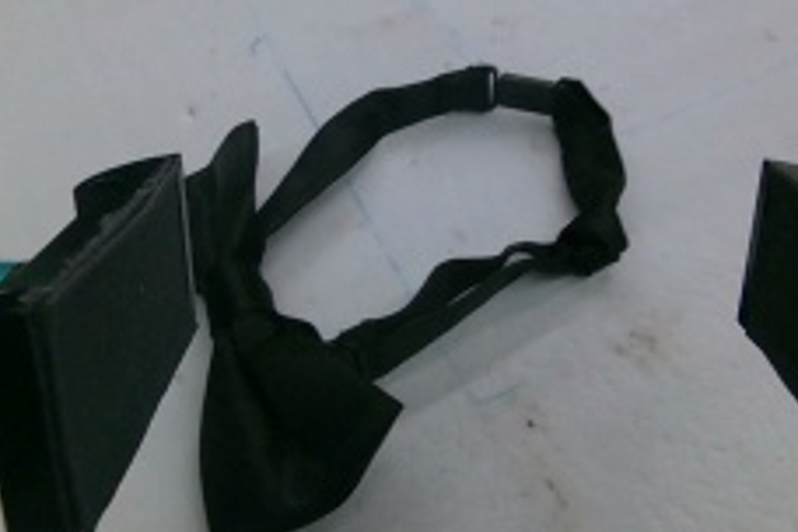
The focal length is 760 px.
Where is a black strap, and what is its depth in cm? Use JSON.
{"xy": [295, 414], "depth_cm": 16.0}
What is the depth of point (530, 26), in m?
0.255
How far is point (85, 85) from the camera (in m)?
0.252
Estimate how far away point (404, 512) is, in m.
0.161
